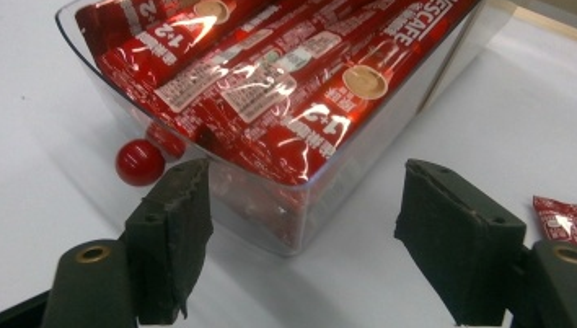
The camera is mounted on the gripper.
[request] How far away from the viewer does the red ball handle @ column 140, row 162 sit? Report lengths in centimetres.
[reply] approx. 11.9cm
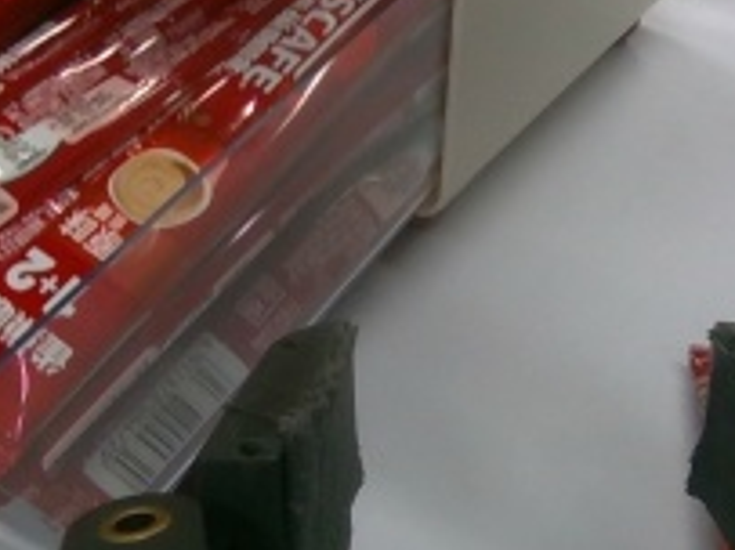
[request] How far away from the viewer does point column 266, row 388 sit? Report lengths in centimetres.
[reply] approx. 8.4cm
